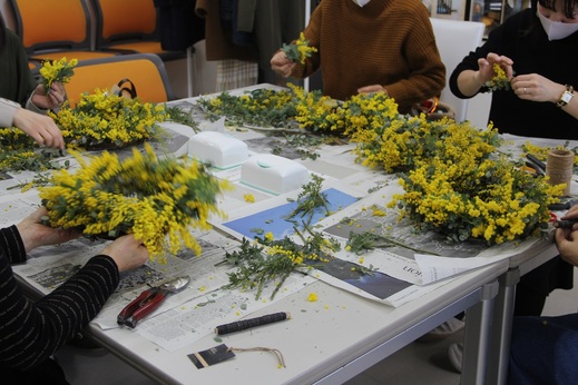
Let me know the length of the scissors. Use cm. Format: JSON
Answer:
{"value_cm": 18}
